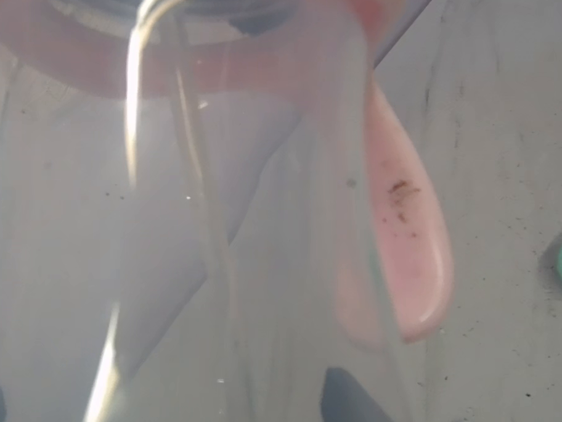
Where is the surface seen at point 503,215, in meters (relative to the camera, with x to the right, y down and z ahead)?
(0.175, -0.001, 0.409)

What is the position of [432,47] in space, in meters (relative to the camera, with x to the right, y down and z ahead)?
(0.194, -0.207, 0.604)

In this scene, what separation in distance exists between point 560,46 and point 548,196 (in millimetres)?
181

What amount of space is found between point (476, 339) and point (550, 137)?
0.616ft

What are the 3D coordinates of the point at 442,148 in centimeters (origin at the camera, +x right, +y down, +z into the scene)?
(15.9, -6.5, 48.8)

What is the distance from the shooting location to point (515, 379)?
13.18 inches

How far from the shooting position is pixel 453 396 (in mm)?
345

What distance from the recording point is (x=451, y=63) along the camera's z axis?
561 millimetres

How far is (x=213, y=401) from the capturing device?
183mm

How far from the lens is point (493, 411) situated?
0.330 meters

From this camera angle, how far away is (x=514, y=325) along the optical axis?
35.4 centimetres

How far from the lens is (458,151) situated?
1.554 ft

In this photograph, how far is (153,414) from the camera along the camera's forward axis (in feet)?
0.297

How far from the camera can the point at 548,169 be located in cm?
41.3
